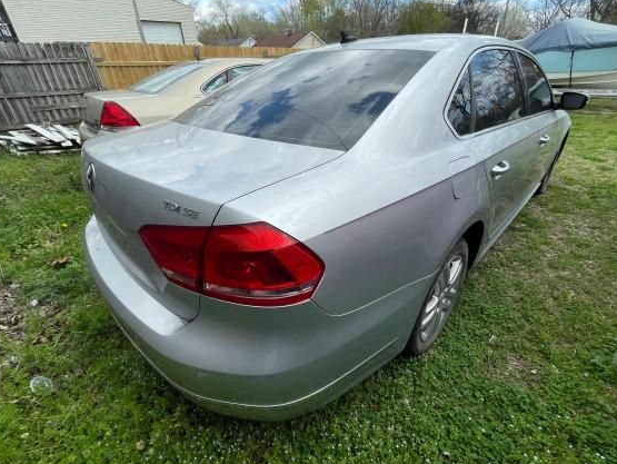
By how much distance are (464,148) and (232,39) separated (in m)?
55.8

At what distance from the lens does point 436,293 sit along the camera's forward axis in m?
1.94

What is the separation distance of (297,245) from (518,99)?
235 cm

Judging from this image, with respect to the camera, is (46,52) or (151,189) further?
(46,52)

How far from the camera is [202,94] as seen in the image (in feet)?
15.1

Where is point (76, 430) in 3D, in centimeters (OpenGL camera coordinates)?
(-110, -94, -163)

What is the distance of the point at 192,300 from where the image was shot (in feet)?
3.84

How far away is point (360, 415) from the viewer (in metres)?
1.70

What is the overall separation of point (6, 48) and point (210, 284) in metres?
8.33

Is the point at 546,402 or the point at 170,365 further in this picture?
the point at 546,402

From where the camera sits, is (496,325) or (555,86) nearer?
(496,325)

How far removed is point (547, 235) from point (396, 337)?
270 centimetres

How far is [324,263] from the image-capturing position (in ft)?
3.60

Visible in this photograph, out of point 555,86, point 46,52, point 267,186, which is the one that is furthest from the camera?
point 555,86

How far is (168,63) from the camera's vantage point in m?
9.58

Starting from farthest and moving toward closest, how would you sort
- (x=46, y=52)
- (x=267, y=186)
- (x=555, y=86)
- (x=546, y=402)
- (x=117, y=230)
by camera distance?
(x=555, y=86) > (x=46, y=52) > (x=546, y=402) > (x=117, y=230) > (x=267, y=186)

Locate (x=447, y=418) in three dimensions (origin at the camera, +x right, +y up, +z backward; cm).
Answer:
(69, -92, -170)

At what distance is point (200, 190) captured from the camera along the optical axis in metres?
1.10

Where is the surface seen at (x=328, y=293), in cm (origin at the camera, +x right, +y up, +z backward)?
(7, -20, -114)

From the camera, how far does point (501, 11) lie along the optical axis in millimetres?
30616

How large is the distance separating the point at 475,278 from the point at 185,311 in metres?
2.34

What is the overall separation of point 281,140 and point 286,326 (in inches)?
30.8

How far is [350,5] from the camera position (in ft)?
72.9
